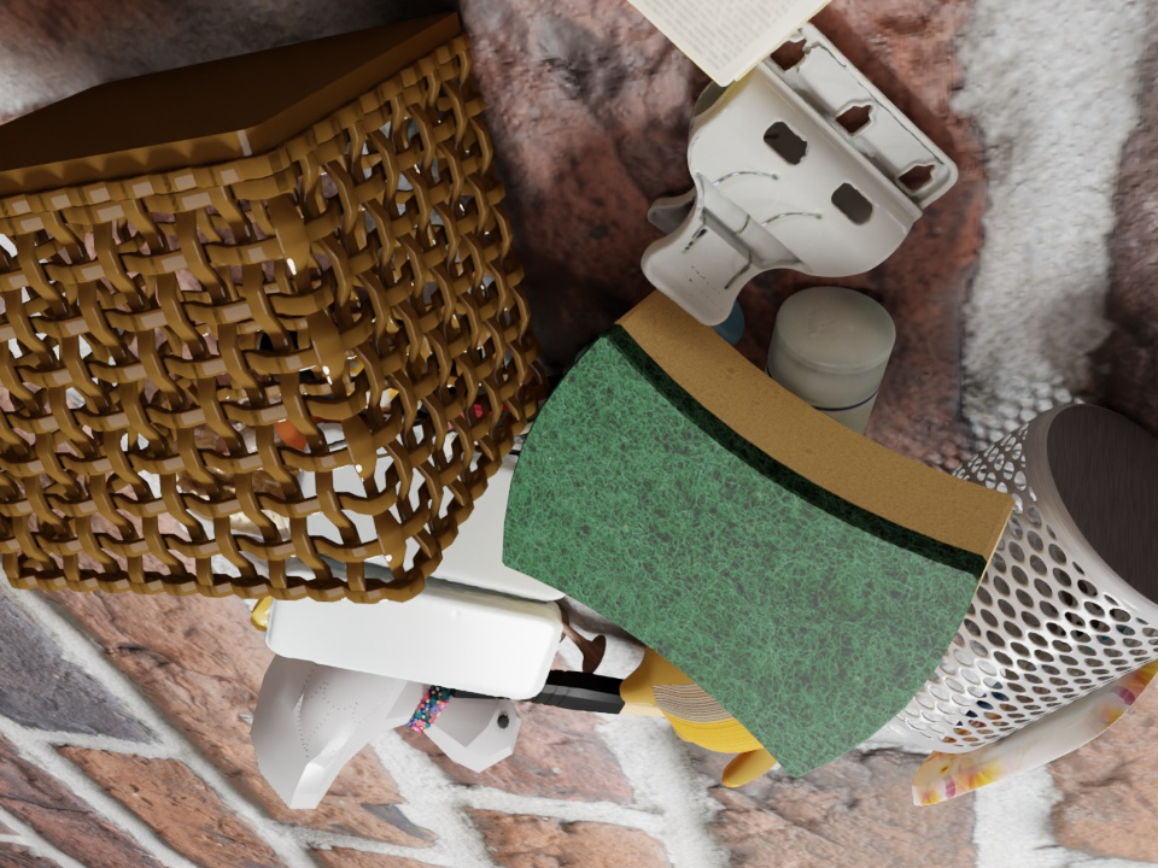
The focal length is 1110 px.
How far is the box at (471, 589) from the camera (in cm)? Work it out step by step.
Edge pixels: (265, 621), (562, 621)
Physical size across the line of sight ≈ 20.8 cm
Size in pixels = 562 − 265 = 297 px
Depth = focal length × physical size / size in pixels = 1110 × 20.8 / 297 = 77.7 cm
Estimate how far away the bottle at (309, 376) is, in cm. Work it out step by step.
Edge pixels: (257, 347), (483, 411)
Physical size across the line of sight ≈ 16.0 cm
Size in pixels = √((483 − 257)² + (411 − 347)²) = 235 px
Depth = focal length × physical size / size in pixels = 1110 × 16.0 / 235 = 75.6 cm
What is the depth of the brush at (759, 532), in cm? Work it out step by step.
Edge pixels: (536, 419), (943, 658)
Physical size across the line of sight ≈ 27.1 cm
Size in pixels = √((943 − 536)² + (658 − 419)²) = 472 px
Depth = focal length × physical size / size in pixels = 1110 × 27.1 / 472 = 63.7 cm
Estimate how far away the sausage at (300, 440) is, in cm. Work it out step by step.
Edge pixels: (278, 436), (484, 411)
Physical size across the line of sight ≈ 14.9 cm
Size in pixels = √((484 − 278)² + (436 − 411)²) = 208 px
Depth = focal length × physical size / size in pixels = 1110 × 14.9 / 208 = 79.5 cm
